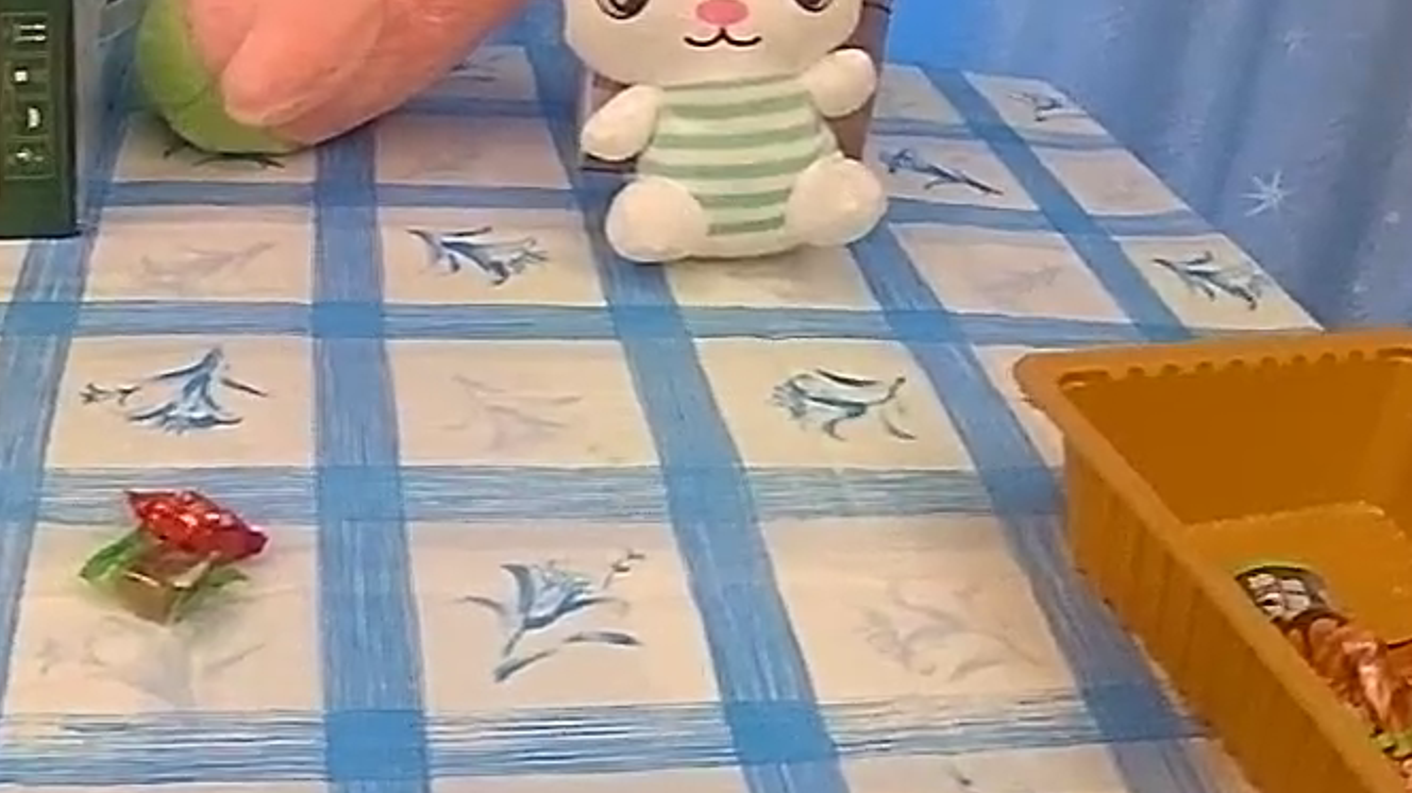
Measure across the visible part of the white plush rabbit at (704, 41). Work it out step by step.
Physical size ≈ 11.6 cm
Opposite edges: (575, 53), (855, 28)
Apparent size = sqrt((855 - 575)^2 + (53 - 28)^2) = 281 px
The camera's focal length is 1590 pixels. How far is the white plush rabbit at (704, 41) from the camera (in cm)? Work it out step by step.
Distance from the camera = focal length * physical size / apparent size = 1590 * 11.6 / 281 = 65.6 cm
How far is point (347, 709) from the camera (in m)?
0.442
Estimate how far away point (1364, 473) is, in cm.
59.6
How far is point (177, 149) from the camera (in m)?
0.694
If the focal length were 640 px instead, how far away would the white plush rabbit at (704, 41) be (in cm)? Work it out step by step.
Distance from the camera = focal length * physical size / apparent size = 640 * 11.6 / 281 = 26.4 cm
